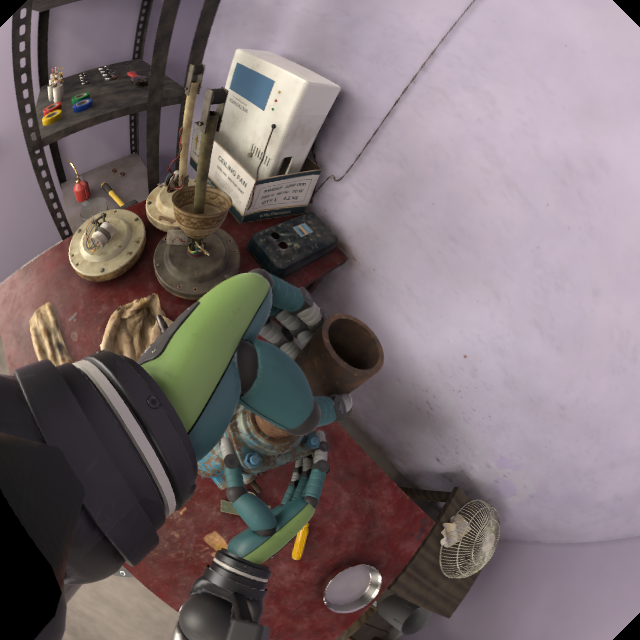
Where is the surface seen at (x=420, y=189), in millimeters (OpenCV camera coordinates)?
(242, -314, 544)

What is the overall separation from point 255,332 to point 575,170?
2.037ft

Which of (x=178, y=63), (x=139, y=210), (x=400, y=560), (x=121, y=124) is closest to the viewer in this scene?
(x=400, y=560)

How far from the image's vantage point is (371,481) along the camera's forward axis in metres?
0.544

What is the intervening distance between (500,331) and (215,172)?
0.924m

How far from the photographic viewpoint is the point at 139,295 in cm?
50.7

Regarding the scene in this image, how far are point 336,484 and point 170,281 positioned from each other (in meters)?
0.581

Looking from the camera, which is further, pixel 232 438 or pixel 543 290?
pixel 543 290

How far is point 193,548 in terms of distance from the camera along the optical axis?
33.5cm

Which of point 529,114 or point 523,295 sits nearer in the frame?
point 529,114

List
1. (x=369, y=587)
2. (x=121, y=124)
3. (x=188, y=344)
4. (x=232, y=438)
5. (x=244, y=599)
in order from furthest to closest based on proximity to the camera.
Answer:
(x=121, y=124)
(x=369, y=587)
(x=232, y=438)
(x=244, y=599)
(x=188, y=344)

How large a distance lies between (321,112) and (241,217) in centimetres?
36.5

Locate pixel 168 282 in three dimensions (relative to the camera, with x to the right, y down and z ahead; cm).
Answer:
(-32.6, -8.1, 49.3)

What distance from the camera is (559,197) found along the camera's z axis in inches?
12.79

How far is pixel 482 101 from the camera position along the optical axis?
324 mm

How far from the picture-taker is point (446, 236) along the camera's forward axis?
1.854ft

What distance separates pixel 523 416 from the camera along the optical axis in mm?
621

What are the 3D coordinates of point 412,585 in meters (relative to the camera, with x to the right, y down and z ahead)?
(0.357, 1.024, 0.586)

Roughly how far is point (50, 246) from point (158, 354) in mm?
1830

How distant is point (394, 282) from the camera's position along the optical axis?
2.463 ft

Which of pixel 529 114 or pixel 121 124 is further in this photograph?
pixel 121 124

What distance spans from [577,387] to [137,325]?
1115 mm

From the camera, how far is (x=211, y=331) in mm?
88
